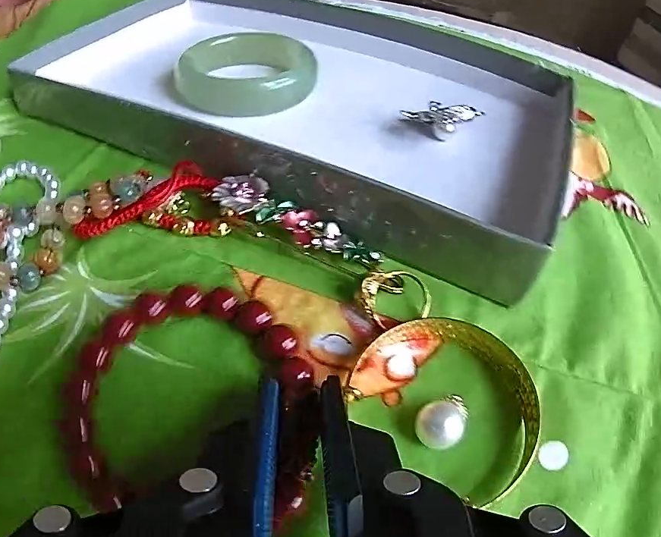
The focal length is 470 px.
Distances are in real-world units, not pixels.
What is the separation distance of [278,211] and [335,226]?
21 millimetres

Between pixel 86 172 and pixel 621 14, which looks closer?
pixel 86 172

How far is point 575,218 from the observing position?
0.651 ft

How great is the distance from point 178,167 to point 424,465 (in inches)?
5.33

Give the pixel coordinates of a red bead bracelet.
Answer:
[173, 308]

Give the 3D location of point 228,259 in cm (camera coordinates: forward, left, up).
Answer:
(16.4, 3.6, 0.3)

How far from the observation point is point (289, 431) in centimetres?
11.2

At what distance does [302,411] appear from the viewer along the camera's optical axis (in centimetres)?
11.8

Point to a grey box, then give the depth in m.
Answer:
[545, 240], 0.147 m

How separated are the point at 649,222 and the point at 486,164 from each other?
0.097m

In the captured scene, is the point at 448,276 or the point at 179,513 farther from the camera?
the point at 448,276

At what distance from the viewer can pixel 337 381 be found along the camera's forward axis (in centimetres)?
11.0

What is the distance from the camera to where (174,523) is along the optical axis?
0.061 metres

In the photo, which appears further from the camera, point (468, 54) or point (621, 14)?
point (621, 14)

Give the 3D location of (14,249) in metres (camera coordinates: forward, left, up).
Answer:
(0.149, 0.120, 0.008)

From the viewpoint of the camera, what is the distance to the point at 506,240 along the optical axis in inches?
5.51

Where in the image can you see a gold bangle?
(522,391)

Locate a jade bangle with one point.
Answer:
(247,74)

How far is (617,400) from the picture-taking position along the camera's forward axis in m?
0.135

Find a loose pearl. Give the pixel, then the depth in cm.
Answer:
[440,425], 11.9 cm

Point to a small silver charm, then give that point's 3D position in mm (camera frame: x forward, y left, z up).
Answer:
(440, 118), at (220, -55, 74)

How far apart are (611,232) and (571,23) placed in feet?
3.123

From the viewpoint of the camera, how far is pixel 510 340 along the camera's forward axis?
150 mm
